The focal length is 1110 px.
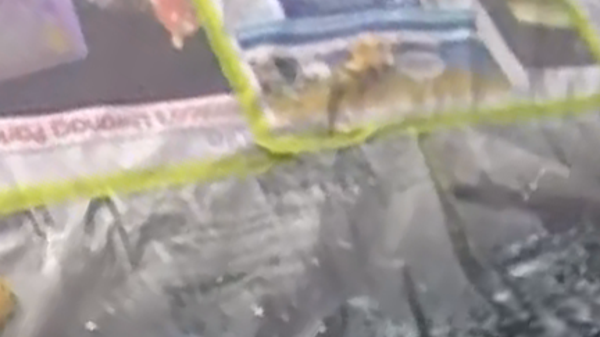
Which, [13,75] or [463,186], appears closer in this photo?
[13,75]

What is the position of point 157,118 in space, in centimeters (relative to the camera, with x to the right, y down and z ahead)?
(-11.3, -3.9, 89.1)

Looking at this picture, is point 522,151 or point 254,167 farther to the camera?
point 522,151

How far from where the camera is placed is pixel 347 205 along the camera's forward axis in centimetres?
94.7

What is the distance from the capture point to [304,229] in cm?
89.9

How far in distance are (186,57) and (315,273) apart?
213 millimetres

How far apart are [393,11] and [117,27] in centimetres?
25.8

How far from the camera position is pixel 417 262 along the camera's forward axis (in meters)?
0.929

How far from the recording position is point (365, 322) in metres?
0.868

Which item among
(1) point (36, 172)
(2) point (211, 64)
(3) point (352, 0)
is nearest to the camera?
(1) point (36, 172)

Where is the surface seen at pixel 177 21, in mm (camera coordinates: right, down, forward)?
(-103, -124, 948)

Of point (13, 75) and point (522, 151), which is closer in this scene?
point (13, 75)

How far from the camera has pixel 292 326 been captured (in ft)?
2.747

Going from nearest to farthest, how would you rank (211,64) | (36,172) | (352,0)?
(36,172) → (211,64) → (352,0)

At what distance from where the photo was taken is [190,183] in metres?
0.892

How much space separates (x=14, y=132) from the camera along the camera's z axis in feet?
2.809

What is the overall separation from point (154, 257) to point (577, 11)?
0.507 m

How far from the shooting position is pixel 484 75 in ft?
3.417

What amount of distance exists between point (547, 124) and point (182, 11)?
357mm

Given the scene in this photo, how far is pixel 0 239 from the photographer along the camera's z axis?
0.814m

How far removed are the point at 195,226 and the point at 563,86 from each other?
0.427m

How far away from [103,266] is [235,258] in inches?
4.14

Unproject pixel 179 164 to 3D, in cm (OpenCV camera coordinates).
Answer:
(-9.6, -0.3, 89.3)
